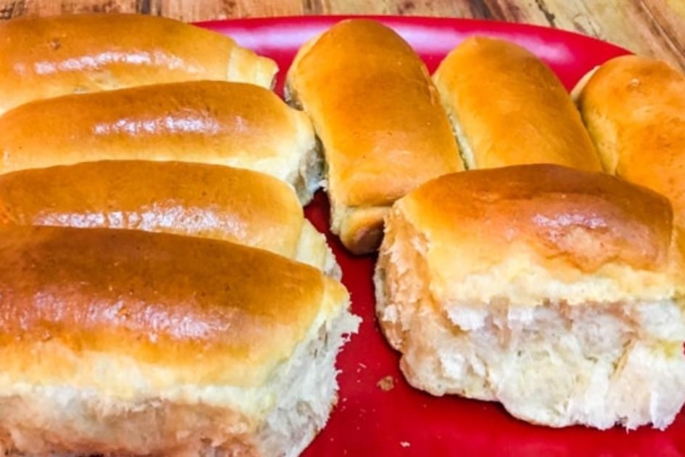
camera depth of the bread roll near (370,124) (inches) ... 18.6
pixel (279,317) camera distance (inches) ... 15.7
pixel (589,54)-pixel (520,259) closer to camera ... pixel (520,259)
distance from the bread roll near (370,124) to pixel (520,259) (inches) ... 3.5
dist pixel (589,54) to pixel (241,181) (inches) ... 7.5
pixel (241,181) distance from lens (inches) ... 17.6
